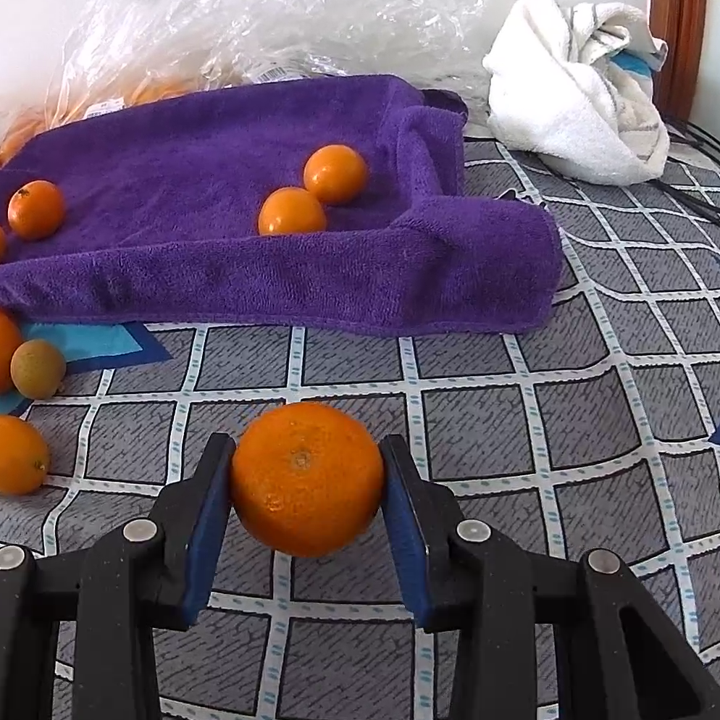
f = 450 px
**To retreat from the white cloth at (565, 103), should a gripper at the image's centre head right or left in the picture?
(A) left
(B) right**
(A) left

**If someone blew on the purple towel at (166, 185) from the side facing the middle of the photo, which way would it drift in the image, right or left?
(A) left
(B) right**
(A) left

